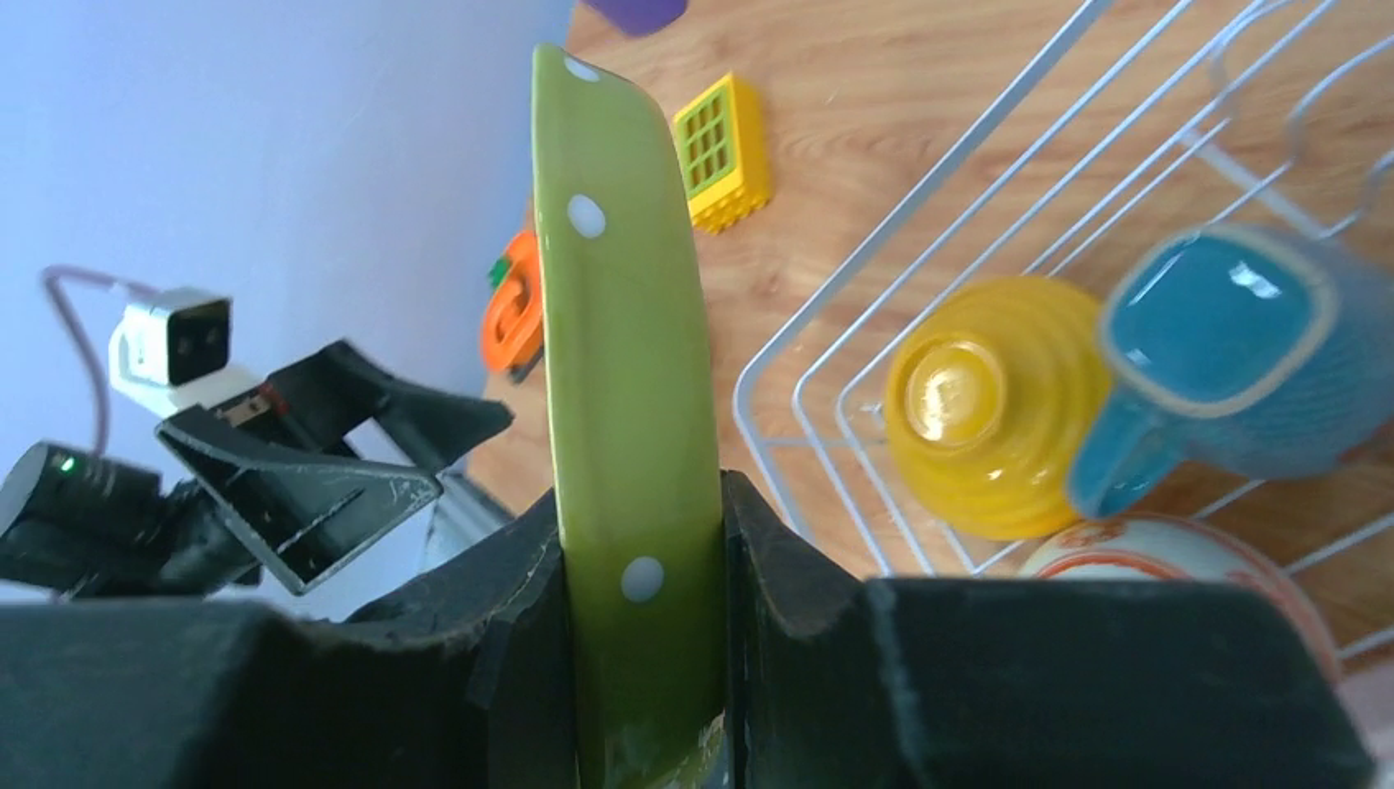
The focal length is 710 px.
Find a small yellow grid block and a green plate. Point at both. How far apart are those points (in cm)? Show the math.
Small yellow grid block: at (719, 124), depth ≈ 51.8 cm
Green plate: at (632, 410), depth ≈ 9.9 cm
Offset across the image ≈ 20.1 cm
Depth offset = 51.8 - 9.9 = 41.9 cm
Total distance = sqrt(offset across the image^2 + depth offset^2) = sqrt(20.1^2 + 41.9^2) = 46.5 cm
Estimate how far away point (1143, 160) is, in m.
0.331
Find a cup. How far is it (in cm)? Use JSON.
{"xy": [1246, 321], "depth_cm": 18.5}
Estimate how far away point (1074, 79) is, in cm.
35.9
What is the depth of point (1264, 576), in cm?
24.4
